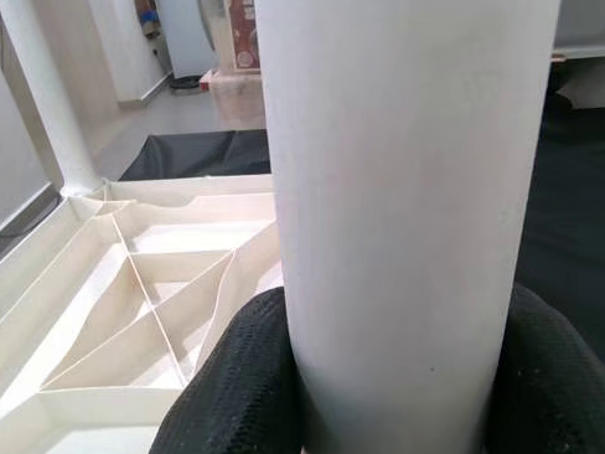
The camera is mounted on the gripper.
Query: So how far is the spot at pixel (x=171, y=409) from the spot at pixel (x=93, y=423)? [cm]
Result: About 31.8 cm
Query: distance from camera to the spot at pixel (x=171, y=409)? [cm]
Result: About 6.6 cm
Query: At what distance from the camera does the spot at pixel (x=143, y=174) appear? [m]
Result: About 0.742 m
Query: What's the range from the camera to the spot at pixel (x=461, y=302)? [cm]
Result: About 5.9 cm
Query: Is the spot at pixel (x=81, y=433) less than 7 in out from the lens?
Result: Nope
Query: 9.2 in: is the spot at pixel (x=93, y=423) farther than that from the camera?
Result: Yep
